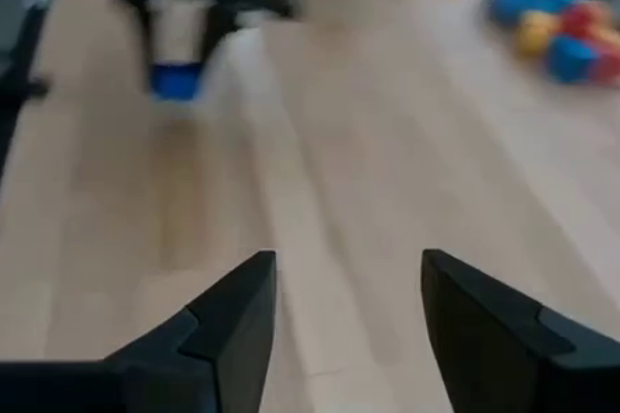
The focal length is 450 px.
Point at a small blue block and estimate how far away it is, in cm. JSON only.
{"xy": [570, 60], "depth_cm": 50.8}
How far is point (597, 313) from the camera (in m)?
0.316
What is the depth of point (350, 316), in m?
0.288
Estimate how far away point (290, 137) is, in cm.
39.5
